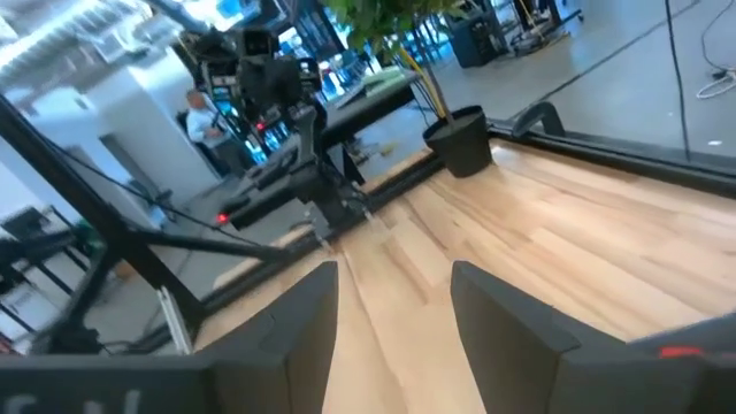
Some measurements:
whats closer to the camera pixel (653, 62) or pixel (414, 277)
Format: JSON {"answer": "pixel (414, 277)"}
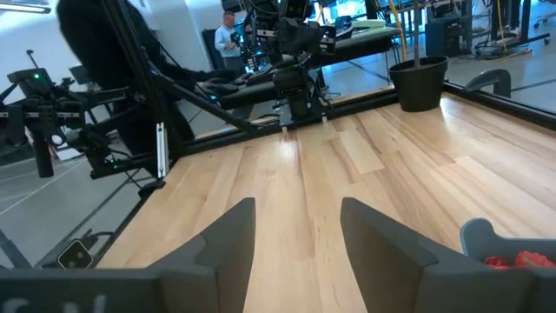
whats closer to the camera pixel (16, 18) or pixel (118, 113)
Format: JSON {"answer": "pixel (118, 113)"}
